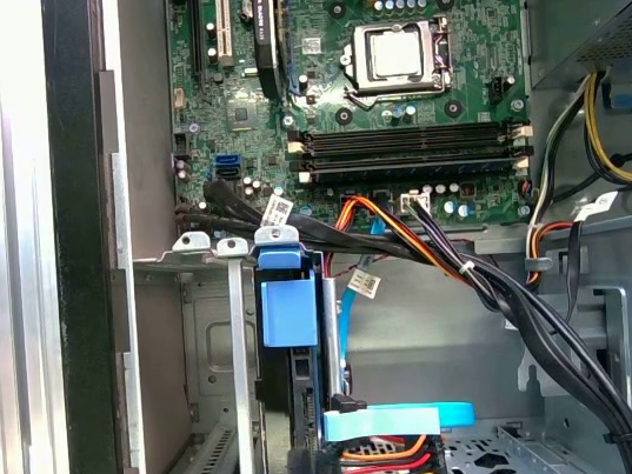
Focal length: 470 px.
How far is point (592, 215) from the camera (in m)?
0.250
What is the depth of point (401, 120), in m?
0.321
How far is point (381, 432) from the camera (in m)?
0.173
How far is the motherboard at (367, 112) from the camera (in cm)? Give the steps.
True span ≈ 24.5 cm
Edges: (173, 112), (526, 112)
Apparent span = 526 - 173 = 353 px
Depth = focal length · true span / apparent span = 470 · 24.5 / 353 = 32.6 cm
